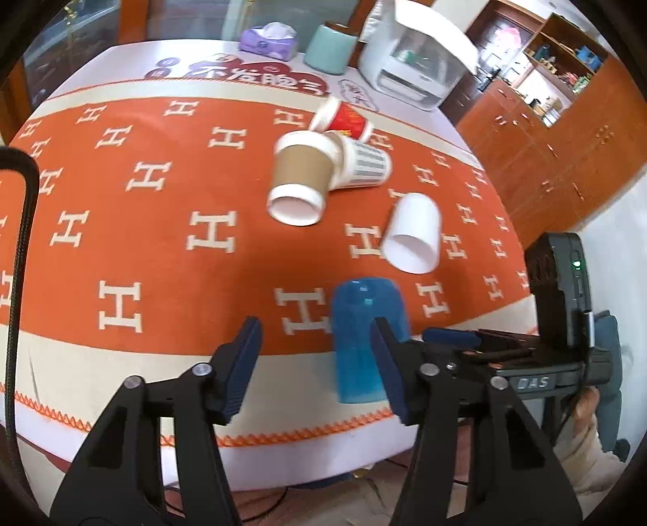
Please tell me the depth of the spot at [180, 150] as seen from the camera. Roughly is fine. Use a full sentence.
The distance between the lens and the spot at [180, 150] is 26 cm.
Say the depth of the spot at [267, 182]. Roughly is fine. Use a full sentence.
The spot at [267, 182] sits 28 cm from the camera.
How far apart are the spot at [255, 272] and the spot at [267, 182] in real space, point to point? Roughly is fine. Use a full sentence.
The straight-line distance between the spot at [255, 272] and the spot at [267, 182] is 11 cm.
